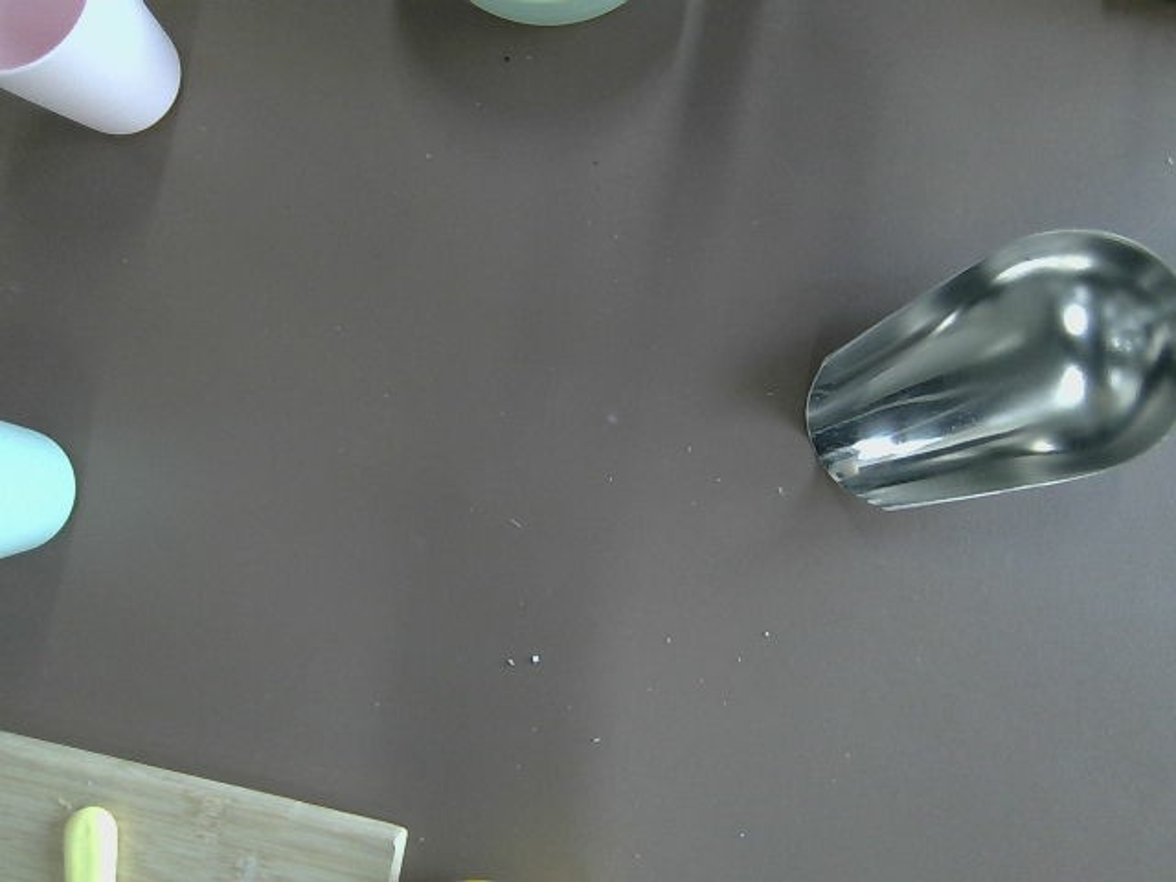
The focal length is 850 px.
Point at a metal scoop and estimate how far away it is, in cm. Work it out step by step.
Pixel: (1002, 366)
Edge pixels: (976, 264), (1014, 489)
Size in the image = sqrt((1014 - 976)^2 + (489 - 264)^2) = 228 px
Actual size: about 9.4 cm
Depth = focal length * actual size / size in the image = 850 * 9.4 / 228 = 35.0 cm
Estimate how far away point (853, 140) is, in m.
0.384
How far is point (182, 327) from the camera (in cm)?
39.8
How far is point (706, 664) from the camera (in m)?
0.373
